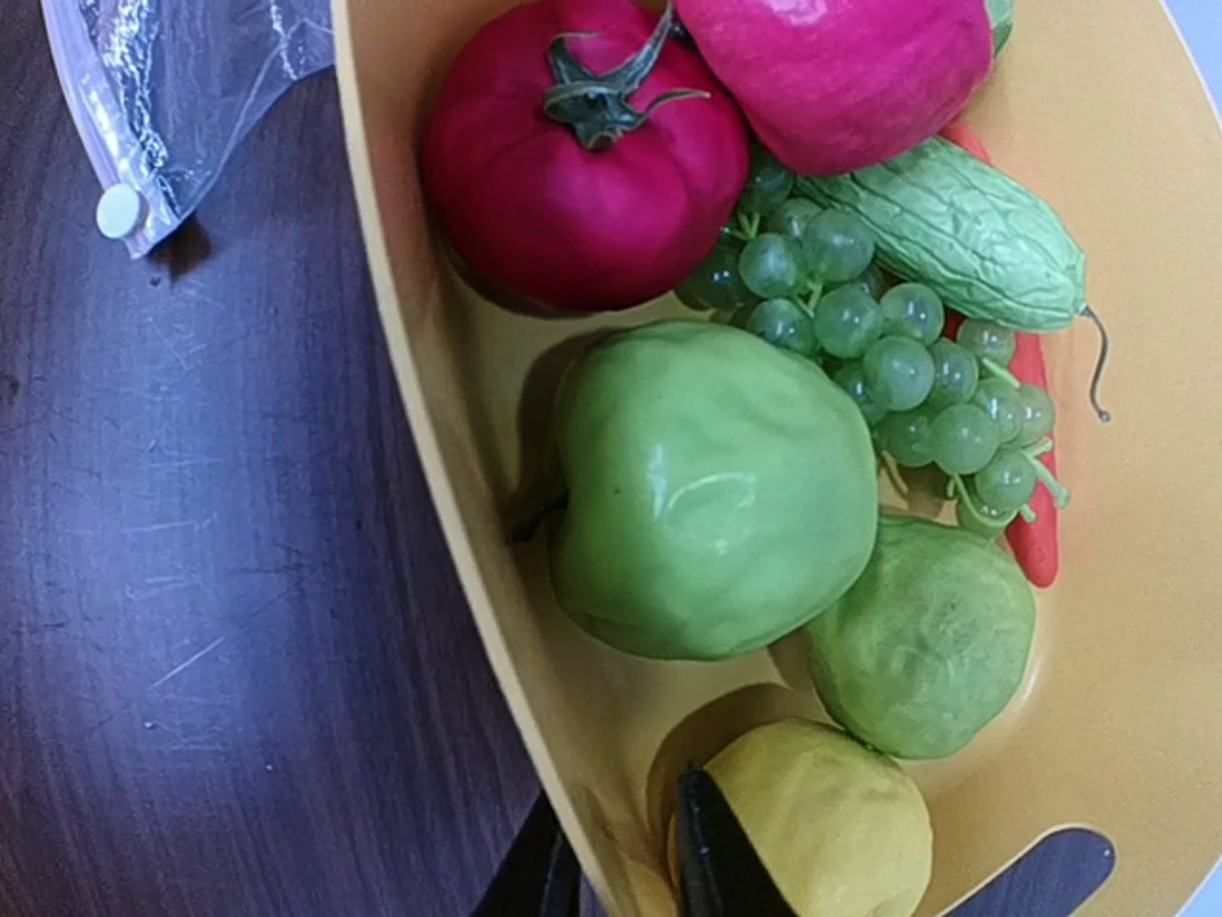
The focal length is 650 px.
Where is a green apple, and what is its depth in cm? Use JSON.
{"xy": [707, 488], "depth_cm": 11.0}
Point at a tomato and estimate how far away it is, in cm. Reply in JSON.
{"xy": [583, 153], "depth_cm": 11.8}
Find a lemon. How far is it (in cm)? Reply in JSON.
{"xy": [831, 826], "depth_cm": 13.4}
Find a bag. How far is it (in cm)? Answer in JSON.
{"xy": [182, 77], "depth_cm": 13.3}
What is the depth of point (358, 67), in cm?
6.1
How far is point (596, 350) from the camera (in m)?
0.129
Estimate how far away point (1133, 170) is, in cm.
13.9
